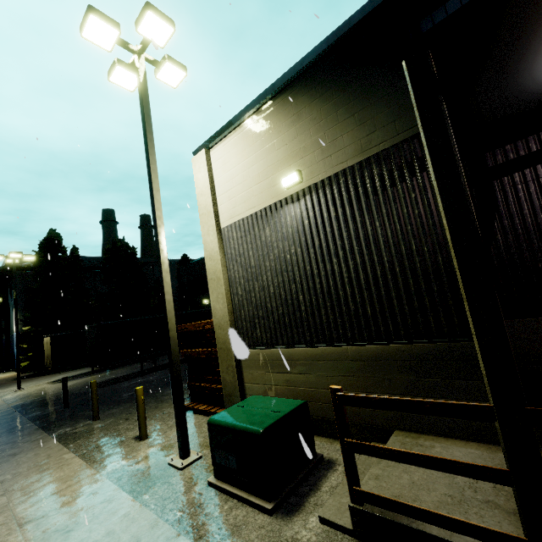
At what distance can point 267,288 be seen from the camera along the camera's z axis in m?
6.80

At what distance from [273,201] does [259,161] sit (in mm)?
1195

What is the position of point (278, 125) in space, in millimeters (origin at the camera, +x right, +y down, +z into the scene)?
(174, -3509, 6547)

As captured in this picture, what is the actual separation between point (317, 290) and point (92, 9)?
25.9 ft

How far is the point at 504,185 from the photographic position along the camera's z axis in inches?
213

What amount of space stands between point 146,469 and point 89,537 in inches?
78.4

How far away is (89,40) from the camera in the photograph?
6445 millimetres

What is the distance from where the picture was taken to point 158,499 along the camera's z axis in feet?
15.3

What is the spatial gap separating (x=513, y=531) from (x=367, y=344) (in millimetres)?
2784

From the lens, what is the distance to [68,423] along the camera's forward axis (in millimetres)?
9703

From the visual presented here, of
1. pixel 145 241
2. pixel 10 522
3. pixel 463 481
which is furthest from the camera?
pixel 145 241

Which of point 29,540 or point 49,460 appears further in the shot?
point 49,460

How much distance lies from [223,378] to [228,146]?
21.5 feet

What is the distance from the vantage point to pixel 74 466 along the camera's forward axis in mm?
5945

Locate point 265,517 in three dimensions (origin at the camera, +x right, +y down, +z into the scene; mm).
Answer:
(-78, 3491, 3846)

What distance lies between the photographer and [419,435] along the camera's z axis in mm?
4543

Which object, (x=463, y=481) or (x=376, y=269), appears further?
(x=376, y=269)

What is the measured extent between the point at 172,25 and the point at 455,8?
5932 mm

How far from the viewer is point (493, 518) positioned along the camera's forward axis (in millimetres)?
2803

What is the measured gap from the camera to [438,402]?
8.95ft

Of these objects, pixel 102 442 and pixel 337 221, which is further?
pixel 102 442

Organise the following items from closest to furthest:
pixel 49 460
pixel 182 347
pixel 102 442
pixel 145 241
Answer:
pixel 49 460
pixel 102 442
pixel 182 347
pixel 145 241

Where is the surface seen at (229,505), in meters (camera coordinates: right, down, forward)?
(-0.64, 3.63, 4.20)
